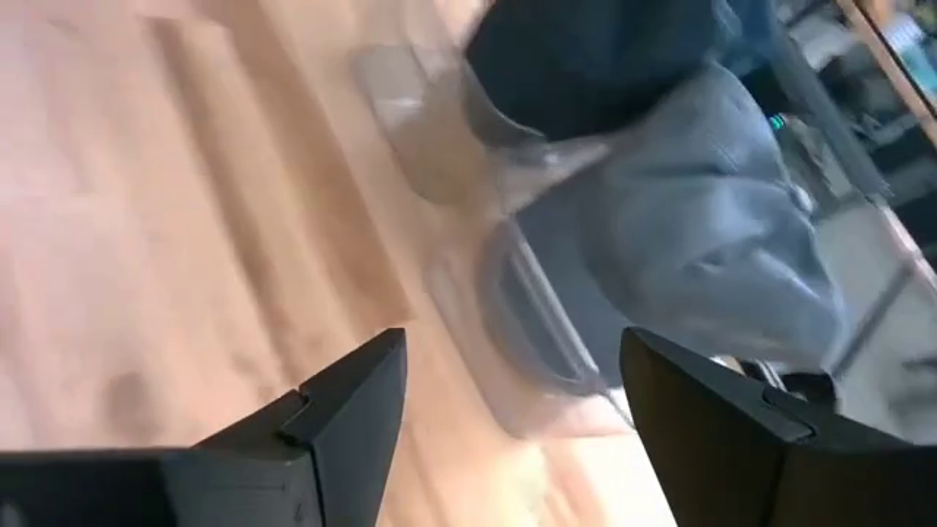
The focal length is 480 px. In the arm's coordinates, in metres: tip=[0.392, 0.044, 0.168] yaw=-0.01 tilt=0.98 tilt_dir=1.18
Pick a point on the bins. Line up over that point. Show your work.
Bins: pixel (513, 426)
Going straight down, the gripper lands at: (329, 450)
Offset right in the image: about 0.119 m
Offset up in the image: about 0.025 m
Image right, in the arm's axes = (cos(yaw), sin(yaw)) = (cos(-0.01), sin(-0.01)) = (1.000, -0.010)
Image up, in the arm's axes = (-sin(yaw), cos(yaw)) = (0.010, 1.000)
Move = offset right * image right + offset up * image up = 0.119 * (1.000, -0.010) + 0.025 * (0.010, 1.000) = (0.119, 0.024) m
New position = tip + move = (0.392, 0.044) + (0.119, 0.024) = (0.511, 0.068) m
Distance to move = sqrt(0.119^2 + 0.024^2) = 0.121 m
Already lined up (within 0.02 m)? 0.121 >= 0.02, so no
